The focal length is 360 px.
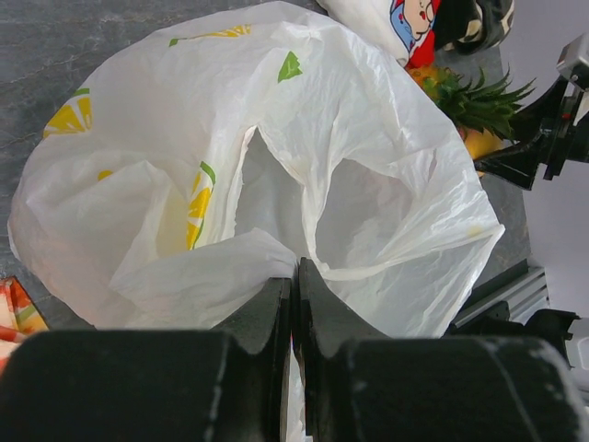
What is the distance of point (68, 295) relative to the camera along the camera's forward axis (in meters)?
0.227

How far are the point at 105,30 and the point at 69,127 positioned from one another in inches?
5.80

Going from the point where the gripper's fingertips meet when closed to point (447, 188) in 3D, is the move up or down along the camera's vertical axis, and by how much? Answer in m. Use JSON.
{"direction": "up", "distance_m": 0.046}

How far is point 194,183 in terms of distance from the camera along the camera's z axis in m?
0.206

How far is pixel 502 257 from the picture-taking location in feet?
2.420

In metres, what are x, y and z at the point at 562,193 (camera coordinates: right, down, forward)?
(0.565, -0.061, 0.767)

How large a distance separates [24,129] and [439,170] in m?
0.341

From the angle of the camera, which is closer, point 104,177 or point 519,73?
point 104,177

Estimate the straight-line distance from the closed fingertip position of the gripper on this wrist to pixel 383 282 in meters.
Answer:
0.172

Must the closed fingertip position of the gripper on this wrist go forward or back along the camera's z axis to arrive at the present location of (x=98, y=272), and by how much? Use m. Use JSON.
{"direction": "forward", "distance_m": 0.067}

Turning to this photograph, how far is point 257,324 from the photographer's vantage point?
0.273 ft

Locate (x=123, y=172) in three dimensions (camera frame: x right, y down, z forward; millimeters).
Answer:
(-103, -29, 210)

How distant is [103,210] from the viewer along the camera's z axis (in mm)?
209

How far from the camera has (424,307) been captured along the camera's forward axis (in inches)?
11.47

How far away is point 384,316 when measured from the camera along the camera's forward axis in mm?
294

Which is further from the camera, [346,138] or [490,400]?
[346,138]

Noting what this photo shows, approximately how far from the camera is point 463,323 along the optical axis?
25.09 inches

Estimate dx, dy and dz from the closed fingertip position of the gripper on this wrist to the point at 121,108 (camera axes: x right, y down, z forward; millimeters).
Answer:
(-117, -95, 90)

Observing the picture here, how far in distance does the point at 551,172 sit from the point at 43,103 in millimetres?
538

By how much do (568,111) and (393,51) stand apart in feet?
0.748

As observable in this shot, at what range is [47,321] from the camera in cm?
29.0

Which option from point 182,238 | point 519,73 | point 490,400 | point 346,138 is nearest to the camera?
point 490,400

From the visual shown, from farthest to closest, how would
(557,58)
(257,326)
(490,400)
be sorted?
(557,58)
(257,326)
(490,400)

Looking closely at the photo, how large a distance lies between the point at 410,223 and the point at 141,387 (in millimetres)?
283

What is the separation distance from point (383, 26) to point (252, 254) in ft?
1.528

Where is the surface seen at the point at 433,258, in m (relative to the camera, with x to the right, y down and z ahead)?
(0.110, 0.030, 0.296)

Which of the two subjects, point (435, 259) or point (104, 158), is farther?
point (435, 259)
